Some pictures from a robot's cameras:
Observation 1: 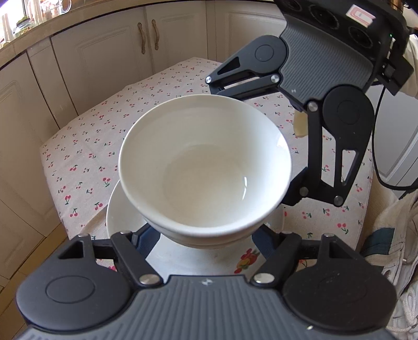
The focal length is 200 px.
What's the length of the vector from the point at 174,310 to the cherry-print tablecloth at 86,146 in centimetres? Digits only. 36.8
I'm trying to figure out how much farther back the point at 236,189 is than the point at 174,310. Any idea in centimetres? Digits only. 10.6
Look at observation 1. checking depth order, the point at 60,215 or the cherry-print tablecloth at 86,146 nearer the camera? point at 60,215
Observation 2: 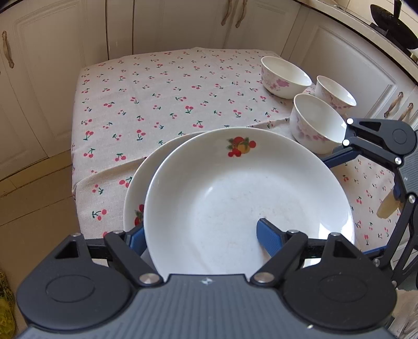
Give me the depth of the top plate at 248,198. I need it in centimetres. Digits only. 17.3
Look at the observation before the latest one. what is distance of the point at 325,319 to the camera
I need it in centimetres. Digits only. 3.6
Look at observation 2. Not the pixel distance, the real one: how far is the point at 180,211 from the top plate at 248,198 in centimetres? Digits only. 6.3
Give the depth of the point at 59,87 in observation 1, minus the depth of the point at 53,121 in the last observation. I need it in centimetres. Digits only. -10.0
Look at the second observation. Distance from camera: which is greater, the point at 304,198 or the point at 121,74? point at 121,74
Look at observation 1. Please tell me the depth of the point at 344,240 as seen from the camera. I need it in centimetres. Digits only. 19.2
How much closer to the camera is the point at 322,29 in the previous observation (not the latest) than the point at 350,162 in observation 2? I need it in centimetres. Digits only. 19.5
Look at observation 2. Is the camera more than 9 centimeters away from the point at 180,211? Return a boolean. True
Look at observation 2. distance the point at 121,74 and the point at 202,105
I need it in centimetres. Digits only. 17.8
